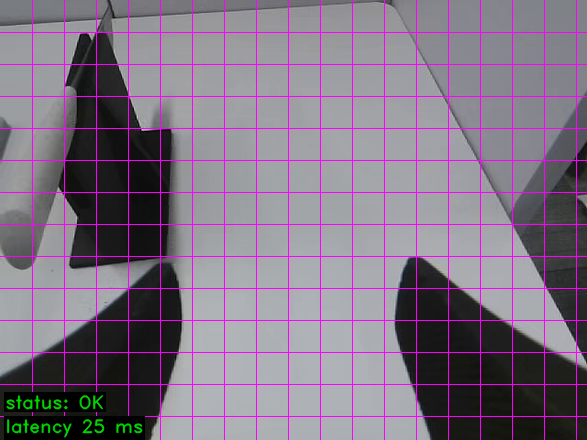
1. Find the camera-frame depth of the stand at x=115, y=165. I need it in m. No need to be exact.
about 0.37 metres
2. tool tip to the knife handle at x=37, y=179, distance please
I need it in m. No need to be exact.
about 0.19 metres
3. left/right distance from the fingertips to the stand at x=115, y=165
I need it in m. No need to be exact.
0.14 metres left
